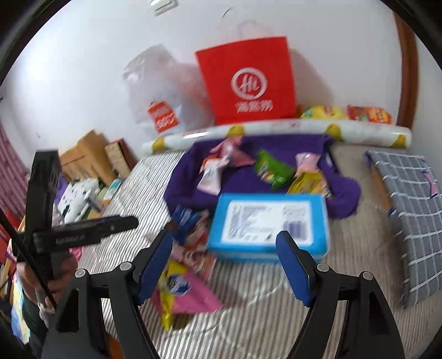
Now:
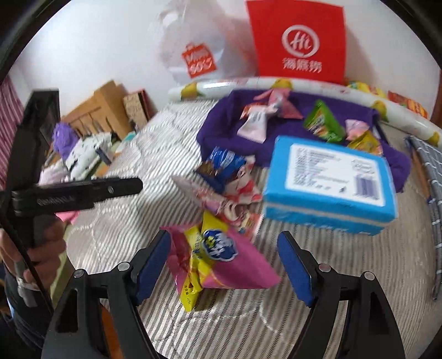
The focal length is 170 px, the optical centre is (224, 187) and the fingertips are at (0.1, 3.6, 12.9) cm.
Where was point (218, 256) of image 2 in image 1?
[175, 293]
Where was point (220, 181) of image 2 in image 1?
[181, 236]
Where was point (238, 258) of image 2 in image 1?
[190, 293]
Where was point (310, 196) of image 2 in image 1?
[239, 247]
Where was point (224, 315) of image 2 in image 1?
[194, 333]
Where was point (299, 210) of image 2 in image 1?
[237, 255]
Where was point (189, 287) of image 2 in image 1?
[164, 313]
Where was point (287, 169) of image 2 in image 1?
[224, 226]
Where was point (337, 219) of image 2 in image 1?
[271, 259]
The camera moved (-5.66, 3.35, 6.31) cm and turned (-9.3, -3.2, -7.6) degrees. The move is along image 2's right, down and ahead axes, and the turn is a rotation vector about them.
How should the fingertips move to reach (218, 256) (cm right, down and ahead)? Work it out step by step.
Same point in image 1: (175, 293)
Lens distortion: too large to triangulate
Depth ≈ 12.6 cm
Right of the camera ≈ -0.5 cm
Down from the camera ≈ 5.4 cm
From the fingertips = (right, down, depth) - fingertips = (-0.5, 5.4, 12.6) - (0.1, 3.6, 12.9) = (-0.6, 1.8, -0.3) cm
Would closing now pinch that exact spot? maybe
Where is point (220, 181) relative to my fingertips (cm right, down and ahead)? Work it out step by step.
Same point in image 1: (181, 236)
Lens distortion: too large to triangulate
Depth ≈ 21.3 cm
Right of the camera = (x - centre x) × depth / focal length = (220 - 224) × 21.3 / 170 = -0.5 cm
Down from the camera = (y - centre y) × depth / focal length = (181 - 187) × 21.3 / 170 = -0.8 cm
From the fingertips = (right, down, depth) - fingertips = (-0.5, -0.8, 21.3) - (0.1, 3.6, 12.9) = (-0.6, -4.4, 8.4) cm
Would closing now pinch that exact spot? no
